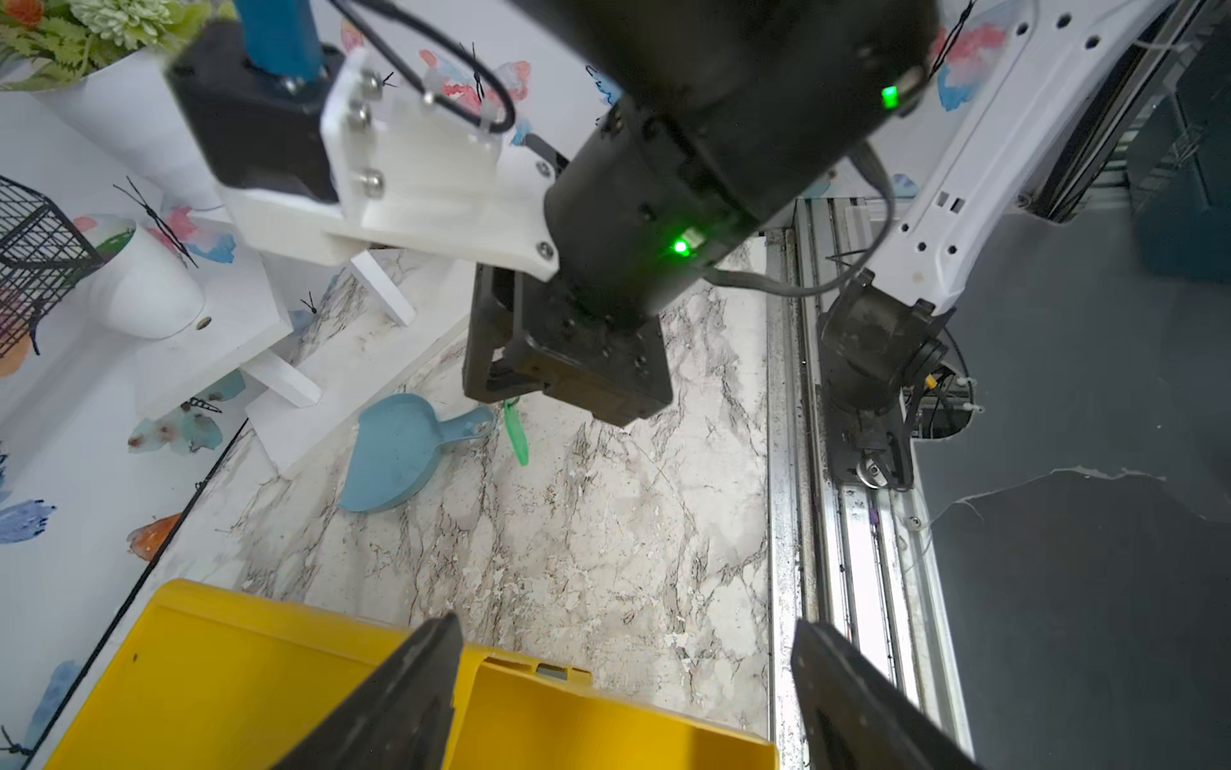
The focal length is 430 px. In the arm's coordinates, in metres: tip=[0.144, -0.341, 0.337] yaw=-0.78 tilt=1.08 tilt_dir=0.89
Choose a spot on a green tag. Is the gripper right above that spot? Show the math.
Green tag: at (517, 433)
Going straight down, the gripper lands at: (693, 690)
Error right in the picture ≈ -0.180 m
Error up in the picture ≈ 0.234 m
Picture right, in the arm's axes = (cos(yaw), sin(yaw)) = (cos(-0.78), sin(-0.78)) = (0.711, -0.703)
Picture up, in the arm's axes = (-sin(yaw), cos(yaw)) = (0.703, 0.711)
Move = error right × picture right + error up × picture up = -0.180 × (0.711, -0.703) + 0.234 × (0.703, 0.711) = (0.037, 0.293) m
Goal = tip + move = (0.144, -0.341) + (0.037, 0.293) = (0.181, -0.048) m
Length of the move = √(0.037² + 0.293²) = 0.295 m
Lined up (within 0.02 m)? 0.295 ≥ 0.02, so no
